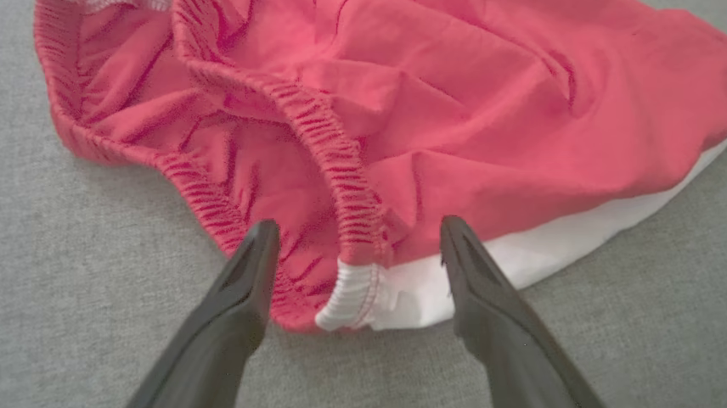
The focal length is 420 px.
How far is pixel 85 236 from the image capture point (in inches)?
5.67

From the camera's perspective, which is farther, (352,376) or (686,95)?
(686,95)

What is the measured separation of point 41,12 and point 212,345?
162 mm

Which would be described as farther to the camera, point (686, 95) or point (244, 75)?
point (686, 95)

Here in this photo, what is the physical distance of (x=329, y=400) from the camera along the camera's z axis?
5.21 inches

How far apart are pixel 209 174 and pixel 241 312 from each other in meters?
0.091

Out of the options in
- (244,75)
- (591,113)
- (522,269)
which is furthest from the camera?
(591,113)

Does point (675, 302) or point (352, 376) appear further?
point (675, 302)

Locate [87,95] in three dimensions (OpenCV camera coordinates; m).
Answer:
(-0.112, -0.044, 0.163)

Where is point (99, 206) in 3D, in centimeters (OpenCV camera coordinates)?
(-9.7, 0.1, 15.0)

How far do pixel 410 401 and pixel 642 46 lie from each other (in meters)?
0.203

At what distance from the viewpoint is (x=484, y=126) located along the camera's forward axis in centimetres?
16.6

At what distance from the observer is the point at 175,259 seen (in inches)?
5.67

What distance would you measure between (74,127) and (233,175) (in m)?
0.055

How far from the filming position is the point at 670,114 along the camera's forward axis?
0.181 m

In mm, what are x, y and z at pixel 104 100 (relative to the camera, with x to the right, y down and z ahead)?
(-104, -41, 161)

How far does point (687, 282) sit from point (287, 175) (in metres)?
0.169

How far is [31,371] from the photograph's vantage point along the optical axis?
0.124 m

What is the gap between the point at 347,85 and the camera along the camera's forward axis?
0.473ft

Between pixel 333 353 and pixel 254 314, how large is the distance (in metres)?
0.065

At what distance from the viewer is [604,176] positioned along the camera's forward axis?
0.493ft

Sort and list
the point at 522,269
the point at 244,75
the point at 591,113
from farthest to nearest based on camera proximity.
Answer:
the point at 591,113, the point at 522,269, the point at 244,75

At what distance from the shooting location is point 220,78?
120 millimetres
